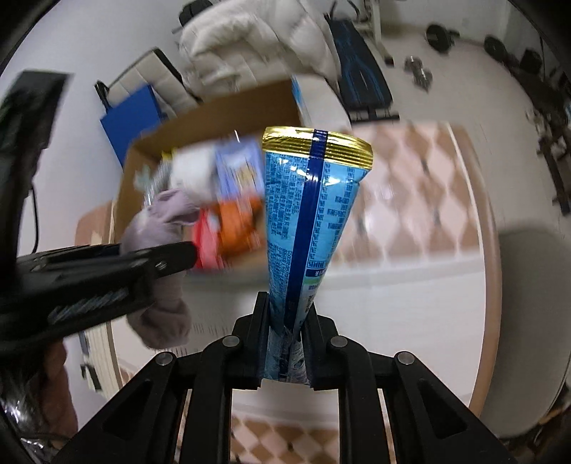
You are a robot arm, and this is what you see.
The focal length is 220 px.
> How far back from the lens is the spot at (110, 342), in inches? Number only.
16.5
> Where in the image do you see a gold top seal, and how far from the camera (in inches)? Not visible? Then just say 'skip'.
(317, 146), 2.2 inches
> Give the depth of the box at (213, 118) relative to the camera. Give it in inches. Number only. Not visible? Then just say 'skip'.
11.7
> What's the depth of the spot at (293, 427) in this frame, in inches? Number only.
10.5
